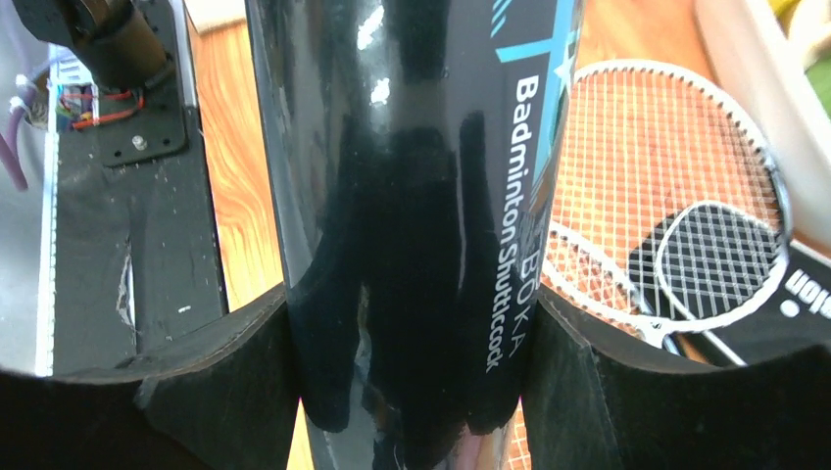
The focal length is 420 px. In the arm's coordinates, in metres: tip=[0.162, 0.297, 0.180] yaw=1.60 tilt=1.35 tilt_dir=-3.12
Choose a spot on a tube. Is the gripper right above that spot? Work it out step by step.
Tube: at (414, 88)
Spot straight below the gripper: (394, 283)
Offset right in the image ~ 0.005 m
Offset up in the image ~ 0.000 m
Image right, in the arm's axes = (cos(yaw), sin(yaw)) = (cos(1.60), sin(1.60)) = (-0.029, 1.000)
Image up, in the arm's axes = (-sin(yaw), cos(yaw)) = (-1.000, -0.029)
Move = offset right * image right + offset up * image up = 0.005 * (-0.029, 1.000) + 0.000 * (-1.000, -0.029) = (0.000, 0.005) m
New position = tip + move = (0.162, 0.297) + (0.000, 0.005) = (0.162, 0.302) m
Length of the move = sqrt(0.000**2 + 0.005**2) = 0.005 m
Lined up (within 0.02 m)? 0.005 < 0.02, so yes
